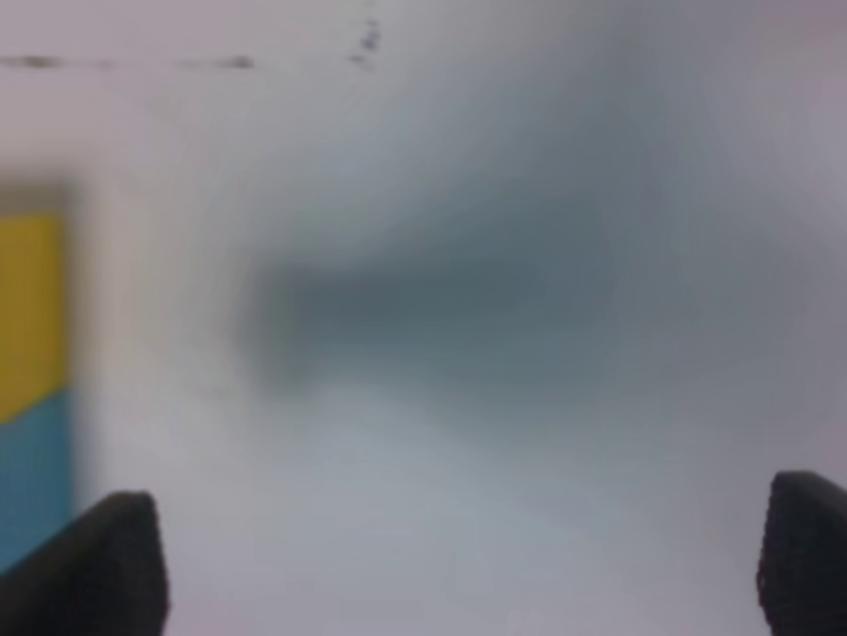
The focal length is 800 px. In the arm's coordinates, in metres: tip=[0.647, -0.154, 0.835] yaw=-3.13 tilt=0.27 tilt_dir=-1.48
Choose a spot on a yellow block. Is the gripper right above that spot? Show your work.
Yellow block: at (33, 365)
Spot straight below the gripper: (432, 404)
Error right in the image ≈ -0.091 m
Error up in the image ≈ 0.011 m
Image right, in the arm's axes = (cos(yaw), sin(yaw)) = (cos(-3.13), sin(-3.13)) = (-1.000, -0.012)
Image up, in the arm's axes = (-sin(yaw), cos(yaw)) = (0.012, -1.000)
Move = error right × image right + error up × image up = -0.091 × (-1.000, -0.012) + 0.011 × (0.012, -1.000) = (0.091, -0.010) m
Target = tip + move = (0.647, -0.154) + (0.091, -0.010) = (0.738, -0.164) m
Length of the move = √(0.091² + (-0.010)²) = 0.092 m
Lined up (within 0.02 m)? 0.092 ≥ 0.02, so no
